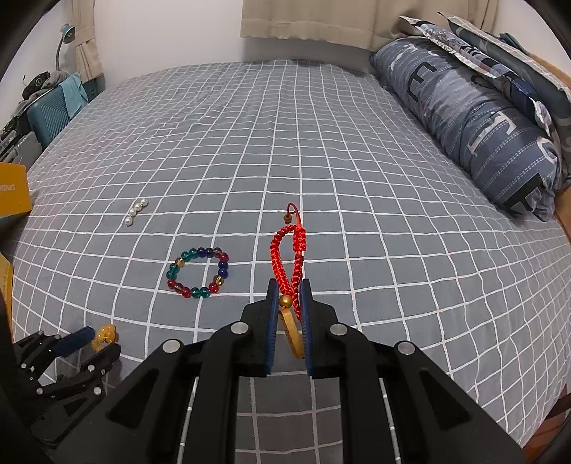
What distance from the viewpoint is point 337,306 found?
0.649 ft

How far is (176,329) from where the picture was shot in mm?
166

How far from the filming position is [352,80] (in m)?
0.708

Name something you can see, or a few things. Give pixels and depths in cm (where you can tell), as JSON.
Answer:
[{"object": "small gold bead", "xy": [284, 302], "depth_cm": 10.9}, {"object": "red cord", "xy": [287, 253]}, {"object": "pearls", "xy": [138, 208], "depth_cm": 25.6}, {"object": "coloured bracelet", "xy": [198, 273]}, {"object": "yellow beads", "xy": [105, 334]}, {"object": "gold strap", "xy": [294, 337], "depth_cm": 10.5}]

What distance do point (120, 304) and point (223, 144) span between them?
33.3 centimetres

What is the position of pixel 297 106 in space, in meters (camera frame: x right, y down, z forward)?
(0.017, -0.353, 0.549)

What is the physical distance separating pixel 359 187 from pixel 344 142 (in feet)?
0.527

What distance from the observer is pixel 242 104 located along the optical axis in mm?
541

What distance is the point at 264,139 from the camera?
1.350ft

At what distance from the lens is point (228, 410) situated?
0.038 metres

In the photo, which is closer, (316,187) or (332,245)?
(332,245)

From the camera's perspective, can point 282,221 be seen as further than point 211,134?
No

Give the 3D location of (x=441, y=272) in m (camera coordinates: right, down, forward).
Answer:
(0.187, 0.050, 0.225)

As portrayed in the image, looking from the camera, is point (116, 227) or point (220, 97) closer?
point (116, 227)

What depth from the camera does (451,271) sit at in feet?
0.740

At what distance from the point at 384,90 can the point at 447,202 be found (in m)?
0.651

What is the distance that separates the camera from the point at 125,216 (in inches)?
9.76
